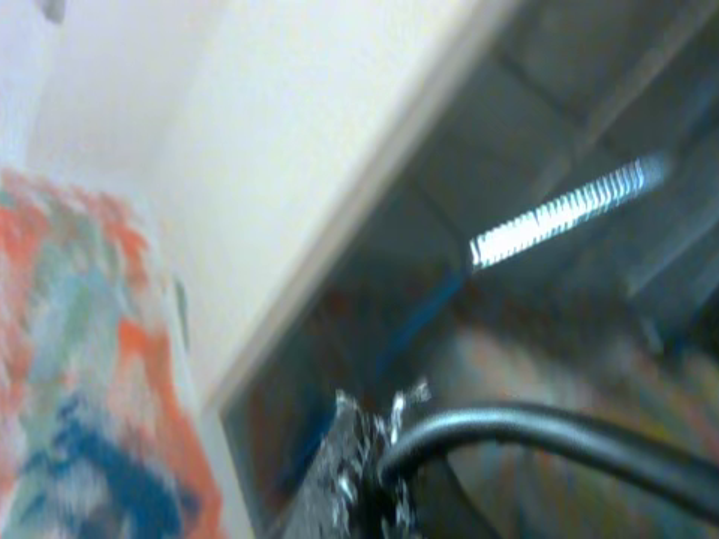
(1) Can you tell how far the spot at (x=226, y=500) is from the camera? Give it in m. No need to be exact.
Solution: It's about 1.09 meters away.
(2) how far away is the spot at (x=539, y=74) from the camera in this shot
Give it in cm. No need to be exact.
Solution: 206 centimeters or so.
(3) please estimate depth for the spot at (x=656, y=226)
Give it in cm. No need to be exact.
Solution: Close to 261 centimeters.
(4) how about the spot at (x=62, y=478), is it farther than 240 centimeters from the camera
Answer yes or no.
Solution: no
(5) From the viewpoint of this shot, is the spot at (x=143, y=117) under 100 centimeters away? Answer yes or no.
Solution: no
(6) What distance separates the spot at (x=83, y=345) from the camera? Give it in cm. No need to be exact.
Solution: Maybe 119 centimeters.
